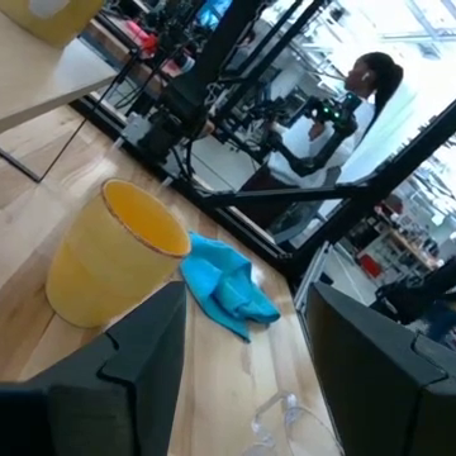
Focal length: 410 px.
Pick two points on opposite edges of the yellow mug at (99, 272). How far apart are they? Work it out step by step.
Actual size ~ 12.5 cm
Endpoints: (62, 317), (160, 201)
Size in pixels = sqrt((160 - 62)**2 + (317 - 201)**2) = 152 px
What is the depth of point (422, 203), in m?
4.036
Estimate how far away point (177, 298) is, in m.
0.094
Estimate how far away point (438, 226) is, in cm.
392.6
